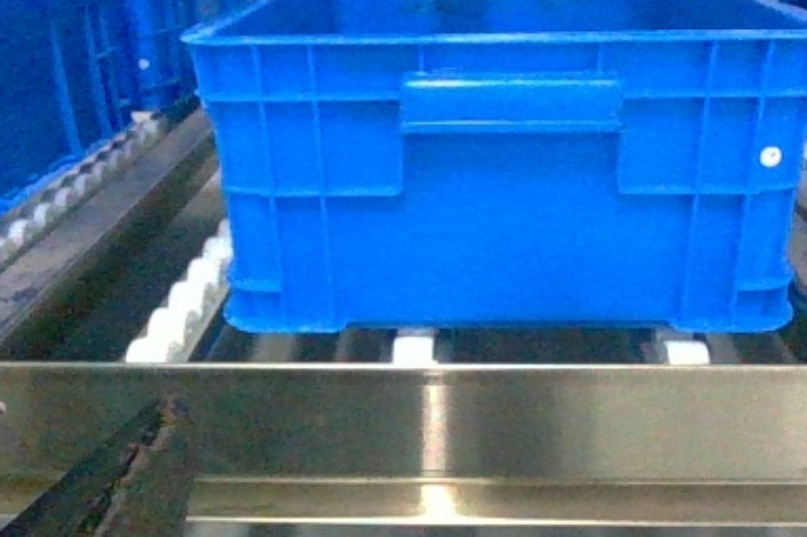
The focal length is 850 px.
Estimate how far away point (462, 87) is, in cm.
39.2
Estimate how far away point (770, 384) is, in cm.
39.2
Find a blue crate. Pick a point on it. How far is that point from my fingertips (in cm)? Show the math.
Where the fingertips would meet: pixel (518, 448), depth ≈ 10.1 cm
Blue crate: pixel (510, 140), depth ≈ 41.2 cm
Forward = object depth - fingertip depth = 41.2 - 10.1 = 31.1 cm
Right of the fingertips ≈ 2.4 cm
Down from the fingertips ≈ -8.0 cm
Straight-line distance = √(forward² + right² + down²) = √(31.1² + 2.4² + (-8.0)²) = 32.2 cm
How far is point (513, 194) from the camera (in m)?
0.426
